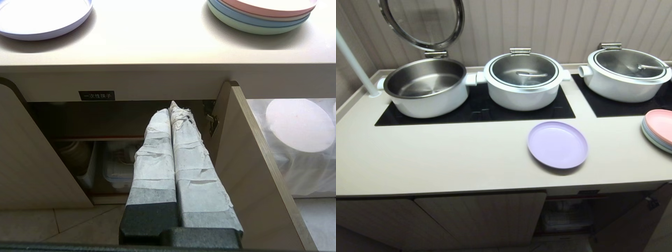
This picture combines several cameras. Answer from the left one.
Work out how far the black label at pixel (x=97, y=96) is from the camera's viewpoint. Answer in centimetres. 42.9cm or so.
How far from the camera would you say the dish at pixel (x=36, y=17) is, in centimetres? Somewhere near 39.9cm.
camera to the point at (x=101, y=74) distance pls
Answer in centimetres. 37.7cm or so.
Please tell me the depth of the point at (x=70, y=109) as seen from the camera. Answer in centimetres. It's roughly 80.0cm from the lens.
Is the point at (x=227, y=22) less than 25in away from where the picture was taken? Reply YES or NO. YES
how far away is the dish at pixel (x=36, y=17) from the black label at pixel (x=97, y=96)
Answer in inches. Straight line: 7.0in.
